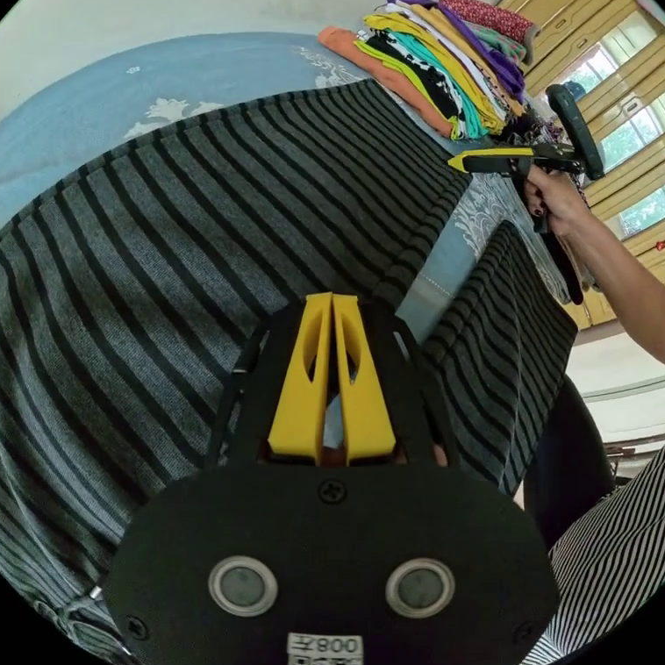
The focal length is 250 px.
Quick one: point (305, 280) nearer the lens than point (489, 424)? True or false? Answer: True.
10 centimetres — is point (133, 178) closer than that to the camera? True or false? Answer: False.
Checking: how far is point (224, 232) from my camera right now (centimeters)? Digits only. Answer: 21.5
What's the camera's distance to point (218, 107) (centimeters)? Digits only. Answer: 24.7
Which sits in front relative to the camera, point (322, 246) or point (364, 169)? Answer: point (322, 246)
